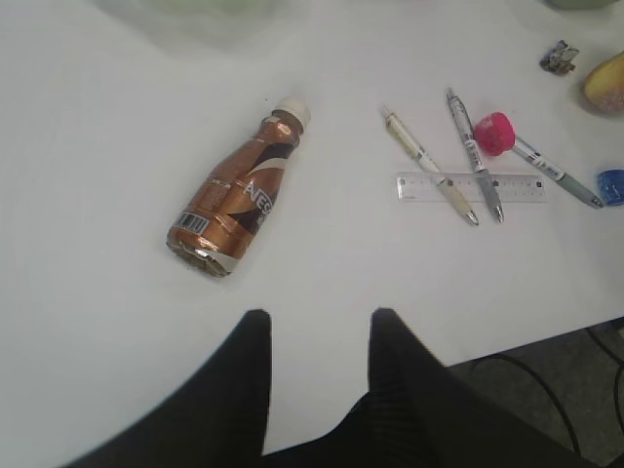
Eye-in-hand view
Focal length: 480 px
Input: Would you need to slide right to line up with the coffee at <240, 187>? (yes/no)
Output: No
Input: how far is the coffee at <240, 187> in front of gripper along the direction its pointing
Output: 24.9 cm
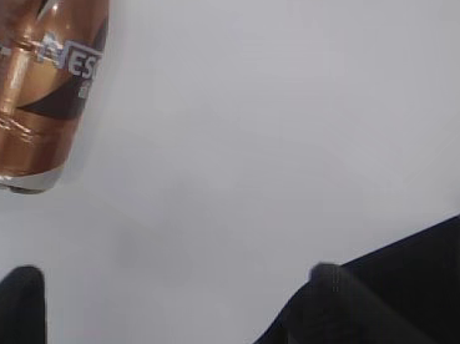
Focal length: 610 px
Input: Would you need to slide right to line up with the coffee at <33, 56>? (yes/no)
Output: No
Input: how far is the coffee at <33, 56> in front of gripper along the direction its pointing
Output: 14.2 cm
